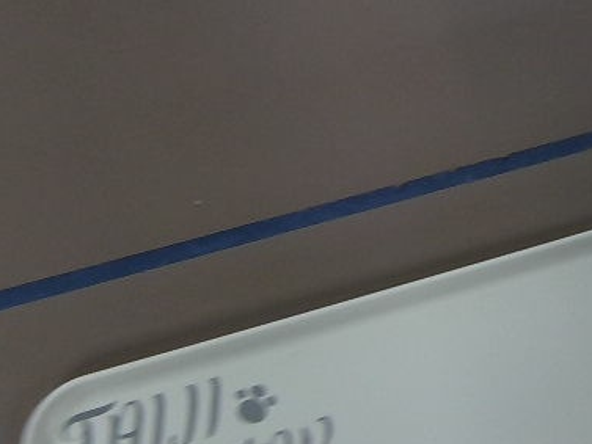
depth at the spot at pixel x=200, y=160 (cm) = 39.9
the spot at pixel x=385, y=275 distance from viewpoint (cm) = 40.3
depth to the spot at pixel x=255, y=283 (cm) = 39.4
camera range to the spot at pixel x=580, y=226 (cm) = 41.9
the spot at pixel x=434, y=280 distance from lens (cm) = 39.9
